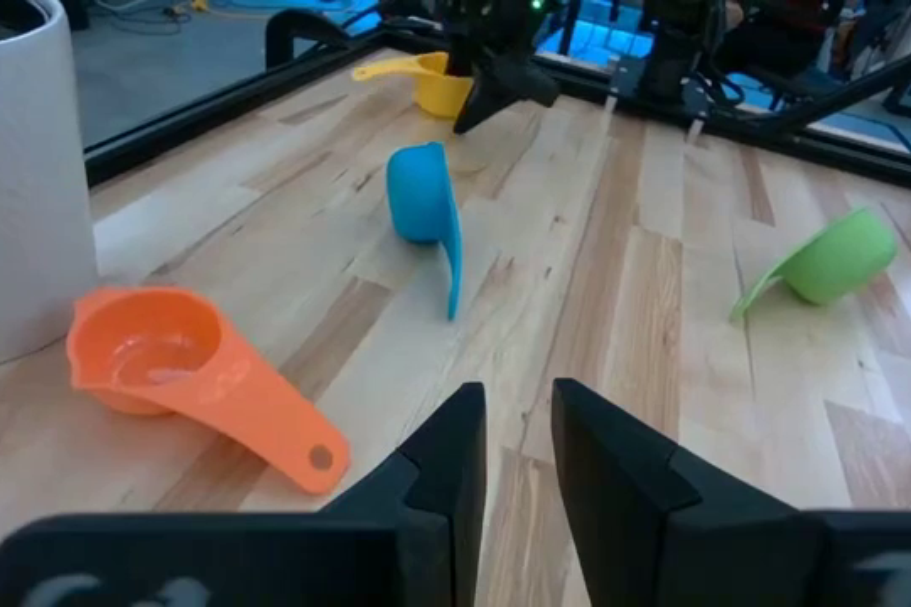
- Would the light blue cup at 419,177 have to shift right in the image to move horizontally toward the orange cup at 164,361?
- no
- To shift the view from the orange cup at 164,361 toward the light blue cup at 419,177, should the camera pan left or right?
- right
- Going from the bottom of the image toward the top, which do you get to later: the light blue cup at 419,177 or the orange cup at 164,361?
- the light blue cup
